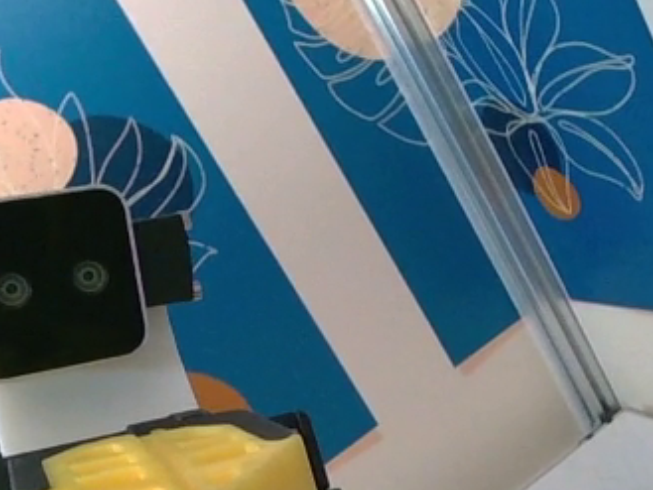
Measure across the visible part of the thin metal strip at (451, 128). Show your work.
Real size ≈ 5.5 cm
Endpoints: (427, 142), (476, 116)
Size in the image = √((476 - 427)² + (142 - 116)²) = 55 px
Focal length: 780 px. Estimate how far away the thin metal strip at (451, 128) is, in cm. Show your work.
Distance from the camera = focal length · real size / size in the image = 780 · 5.5 / 55 = 78.0 cm
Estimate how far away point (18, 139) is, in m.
0.72
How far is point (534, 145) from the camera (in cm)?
74.7
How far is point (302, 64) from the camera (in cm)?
78.4
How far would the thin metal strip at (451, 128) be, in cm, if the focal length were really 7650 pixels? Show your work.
Distance from the camera = focal length · real size / size in the image = 7650 · 5.5 / 55 = 765.0 cm
